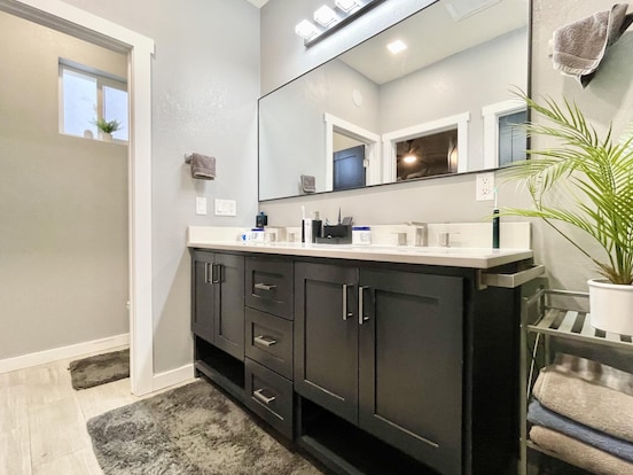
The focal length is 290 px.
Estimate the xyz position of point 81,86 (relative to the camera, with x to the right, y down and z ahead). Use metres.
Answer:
(-1.95, -1.26, 2.58)

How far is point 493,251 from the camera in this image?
3.25 feet

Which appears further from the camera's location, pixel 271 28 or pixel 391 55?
pixel 271 28

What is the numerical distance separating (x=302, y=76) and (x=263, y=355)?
178 cm

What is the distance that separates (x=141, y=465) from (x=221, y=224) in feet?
4.53

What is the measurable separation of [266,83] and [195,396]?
2.20 meters

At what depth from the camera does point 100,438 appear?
1.36m

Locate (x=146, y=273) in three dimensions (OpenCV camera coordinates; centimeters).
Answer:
(-101, 22, 181)

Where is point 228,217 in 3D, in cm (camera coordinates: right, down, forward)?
(-63, -15, 219)

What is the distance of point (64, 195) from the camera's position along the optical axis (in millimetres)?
2364

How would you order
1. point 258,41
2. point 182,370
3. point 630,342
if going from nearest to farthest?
point 630,342 < point 182,370 < point 258,41

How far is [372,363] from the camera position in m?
0.92

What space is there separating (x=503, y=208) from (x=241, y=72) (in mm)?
2065

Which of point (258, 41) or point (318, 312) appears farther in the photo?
point (258, 41)

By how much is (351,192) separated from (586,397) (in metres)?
1.32

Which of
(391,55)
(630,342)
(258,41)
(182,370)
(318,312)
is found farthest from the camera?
(258,41)

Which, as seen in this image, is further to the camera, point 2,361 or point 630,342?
point 2,361

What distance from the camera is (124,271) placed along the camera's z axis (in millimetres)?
2667

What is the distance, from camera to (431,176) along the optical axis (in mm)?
1369

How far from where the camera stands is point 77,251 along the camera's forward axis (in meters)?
2.43

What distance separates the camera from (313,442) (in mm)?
1163

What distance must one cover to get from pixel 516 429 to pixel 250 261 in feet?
4.22

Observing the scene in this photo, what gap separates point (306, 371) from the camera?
3.71 feet
